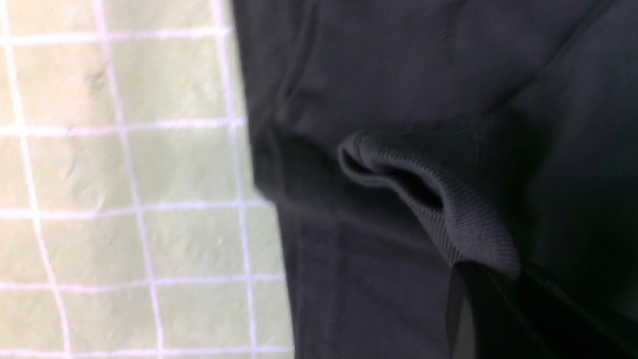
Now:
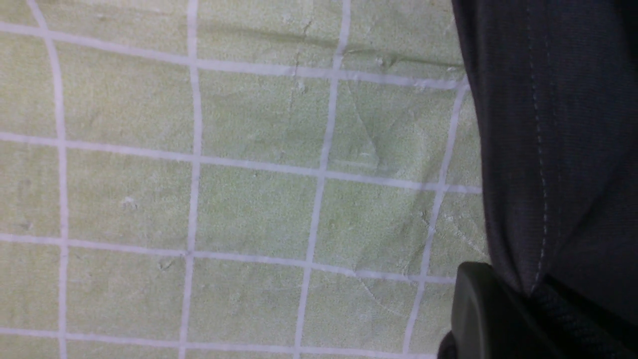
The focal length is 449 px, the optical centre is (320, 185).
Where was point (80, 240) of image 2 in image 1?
out of view
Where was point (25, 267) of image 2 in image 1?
out of view
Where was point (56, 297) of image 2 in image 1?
out of view
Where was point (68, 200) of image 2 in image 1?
out of view
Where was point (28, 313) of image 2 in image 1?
out of view
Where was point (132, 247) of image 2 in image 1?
out of view
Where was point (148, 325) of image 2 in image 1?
out of view
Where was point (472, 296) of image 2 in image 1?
on the gripper
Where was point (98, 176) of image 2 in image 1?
out of view
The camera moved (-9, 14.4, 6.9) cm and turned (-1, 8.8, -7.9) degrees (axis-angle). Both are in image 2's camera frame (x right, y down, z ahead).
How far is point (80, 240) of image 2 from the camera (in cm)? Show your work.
Match in image 1: out of view, so can't triangulate
Depth ≈ 17.5 cm
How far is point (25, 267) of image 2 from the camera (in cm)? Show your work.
Match in image 1: out of view, so can't triangulate
Depth ≈ 17.6 cm
